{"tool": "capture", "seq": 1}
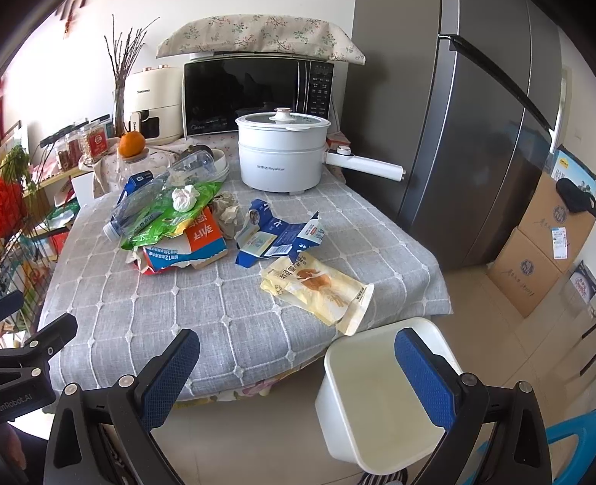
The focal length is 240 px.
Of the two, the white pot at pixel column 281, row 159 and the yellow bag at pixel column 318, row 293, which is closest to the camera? the yellow bag
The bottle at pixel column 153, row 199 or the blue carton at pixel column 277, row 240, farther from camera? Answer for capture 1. the blue carton
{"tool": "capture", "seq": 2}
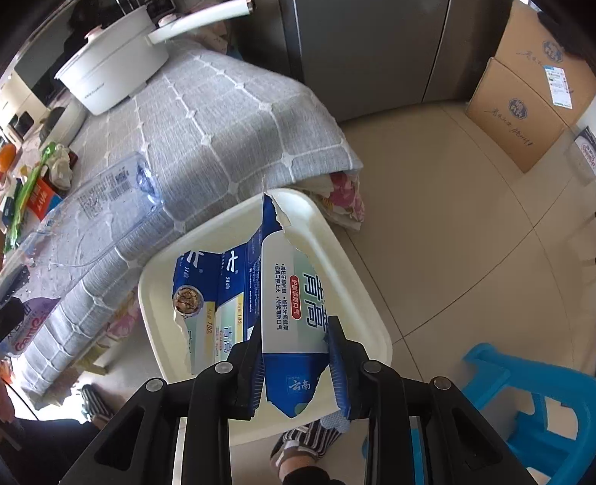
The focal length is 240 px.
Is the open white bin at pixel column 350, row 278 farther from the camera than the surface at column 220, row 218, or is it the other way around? the surface at column 220, row 218
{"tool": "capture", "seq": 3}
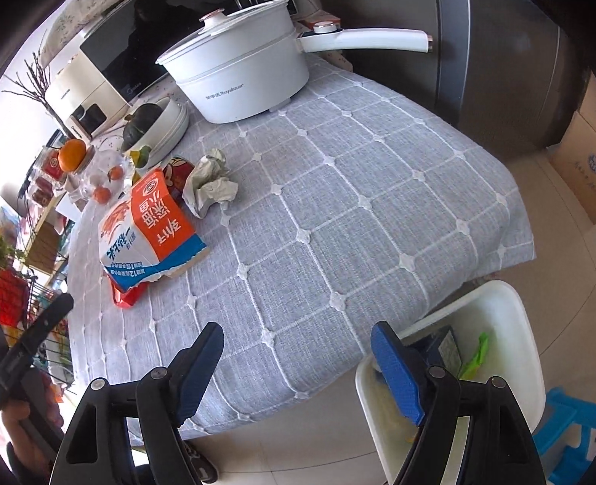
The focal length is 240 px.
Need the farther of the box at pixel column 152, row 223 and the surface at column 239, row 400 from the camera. the box at pixel column 152, row 223
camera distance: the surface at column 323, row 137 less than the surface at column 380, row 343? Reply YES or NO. NO
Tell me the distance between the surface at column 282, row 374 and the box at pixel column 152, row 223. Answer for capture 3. 20.4 centimetres
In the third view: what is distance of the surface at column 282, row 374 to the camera 17.9 centimetres
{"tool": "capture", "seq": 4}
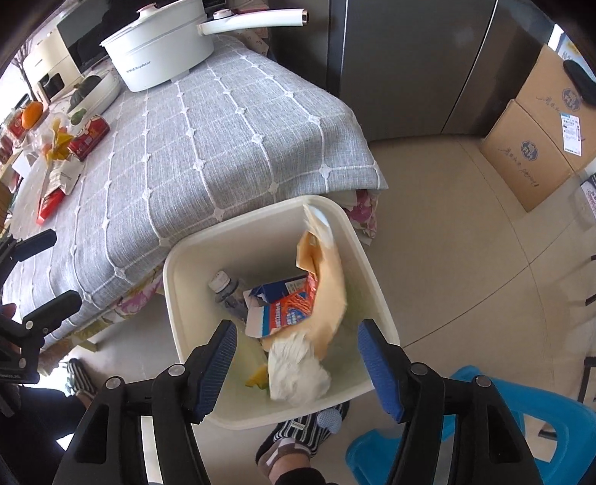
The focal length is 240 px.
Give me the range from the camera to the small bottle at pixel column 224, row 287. 32.7 centimetres
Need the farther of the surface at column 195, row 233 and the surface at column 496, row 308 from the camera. the surface at column 496, row 308
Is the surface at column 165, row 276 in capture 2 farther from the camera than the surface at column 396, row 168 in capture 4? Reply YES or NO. NO
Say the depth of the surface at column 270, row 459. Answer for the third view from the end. 33.1 centimetres
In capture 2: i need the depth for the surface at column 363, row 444 34.0 centimetres
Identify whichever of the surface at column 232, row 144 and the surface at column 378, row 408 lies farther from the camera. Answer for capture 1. the surface at column 232, row 144
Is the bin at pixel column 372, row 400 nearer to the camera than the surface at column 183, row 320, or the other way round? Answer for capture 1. the surface at column 183, row 320
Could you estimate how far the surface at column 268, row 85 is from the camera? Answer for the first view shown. 58.5 centimetres
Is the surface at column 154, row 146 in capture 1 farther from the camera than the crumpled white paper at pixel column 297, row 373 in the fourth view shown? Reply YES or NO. YES
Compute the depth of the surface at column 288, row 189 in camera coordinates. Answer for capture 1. 55.3 centimetres
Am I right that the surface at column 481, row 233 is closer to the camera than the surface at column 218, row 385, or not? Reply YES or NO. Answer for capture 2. NO
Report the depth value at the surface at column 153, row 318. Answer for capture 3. 23.9 centimetres
